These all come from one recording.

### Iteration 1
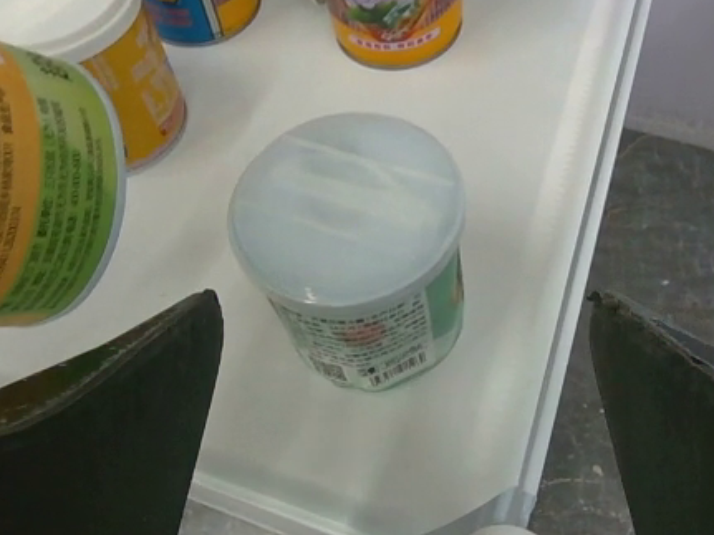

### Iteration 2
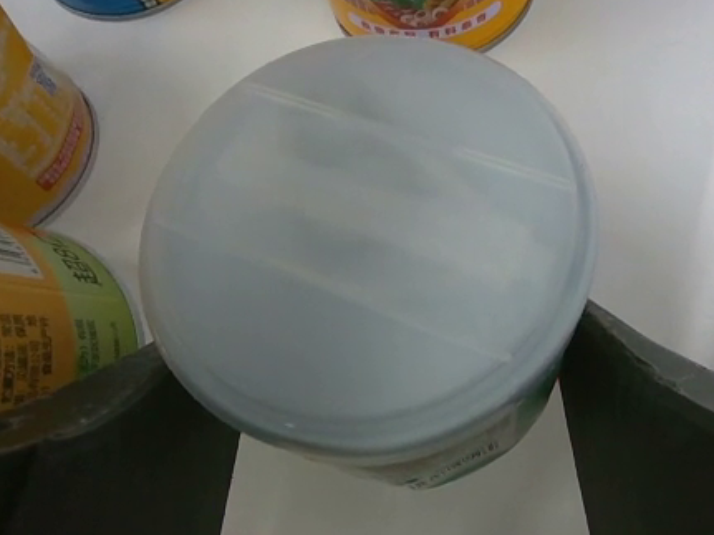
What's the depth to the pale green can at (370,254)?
9.1 cm.

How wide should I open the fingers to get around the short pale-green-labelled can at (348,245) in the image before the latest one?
6.2 cm.

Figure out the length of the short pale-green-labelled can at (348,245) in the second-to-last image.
8.8 cm.

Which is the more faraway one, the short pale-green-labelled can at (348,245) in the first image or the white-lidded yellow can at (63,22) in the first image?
The white-lidded yellow can.

